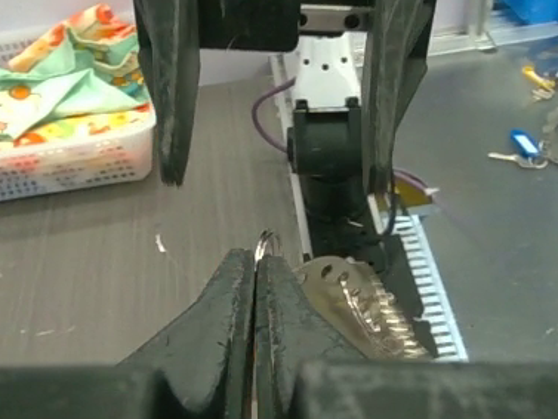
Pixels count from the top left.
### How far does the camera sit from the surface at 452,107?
80.4 centimeters

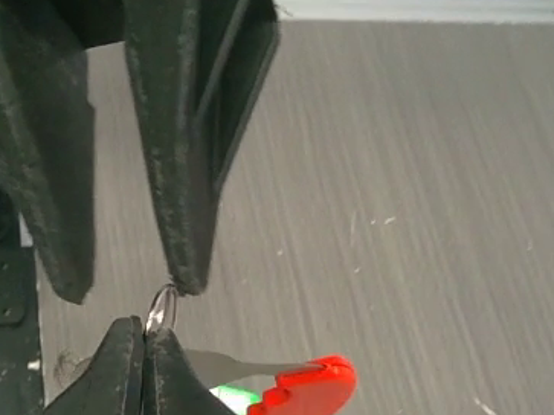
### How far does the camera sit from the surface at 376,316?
60.6 centimeters

